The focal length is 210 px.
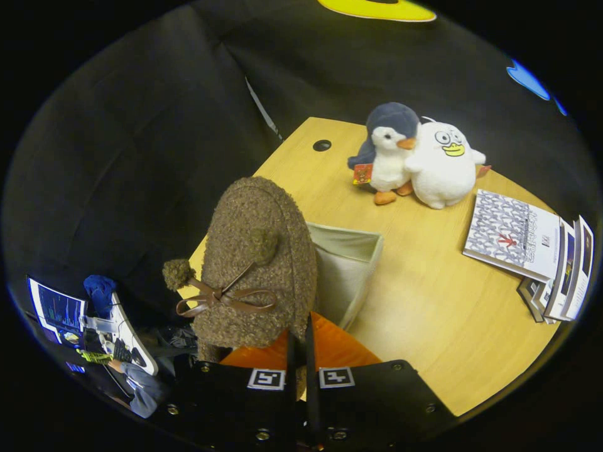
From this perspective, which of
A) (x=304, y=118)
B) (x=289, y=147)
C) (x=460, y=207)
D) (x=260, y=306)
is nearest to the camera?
(x=260, y=306)

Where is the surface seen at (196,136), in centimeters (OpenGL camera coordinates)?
(-43.9, 43.6, -70.9)

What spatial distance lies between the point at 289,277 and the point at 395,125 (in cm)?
30.8

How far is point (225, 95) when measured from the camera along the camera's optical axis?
0.668 metres

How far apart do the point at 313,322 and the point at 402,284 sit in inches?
11.67

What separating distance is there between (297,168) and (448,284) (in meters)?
0.504

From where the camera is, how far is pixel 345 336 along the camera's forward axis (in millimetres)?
98

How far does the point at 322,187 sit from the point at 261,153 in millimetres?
665

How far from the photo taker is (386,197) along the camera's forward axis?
1.339 ft

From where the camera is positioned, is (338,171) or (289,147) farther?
(289,147)

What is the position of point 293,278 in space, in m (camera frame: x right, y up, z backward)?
(-0.005, -0.036, -0.121)

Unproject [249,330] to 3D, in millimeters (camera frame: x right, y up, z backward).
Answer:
(-29, -67, -99)

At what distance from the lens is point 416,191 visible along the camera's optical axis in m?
0.374

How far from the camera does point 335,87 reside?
0.503m

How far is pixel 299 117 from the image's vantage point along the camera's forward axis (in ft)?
2.572

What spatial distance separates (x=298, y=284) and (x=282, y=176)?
0.498 m

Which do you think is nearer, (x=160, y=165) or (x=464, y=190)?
(x=464, y=190)

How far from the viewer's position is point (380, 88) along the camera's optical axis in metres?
0.404

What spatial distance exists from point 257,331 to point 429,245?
38.4cm

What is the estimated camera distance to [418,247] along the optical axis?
1.194 feet

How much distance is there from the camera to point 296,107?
73.1 centimetres

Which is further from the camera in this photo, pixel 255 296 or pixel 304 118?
pixel 304 118

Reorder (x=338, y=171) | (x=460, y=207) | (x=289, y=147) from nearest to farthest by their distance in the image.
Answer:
(x=460, y=207) < (x=338, y=171) < (x=289, y=147)
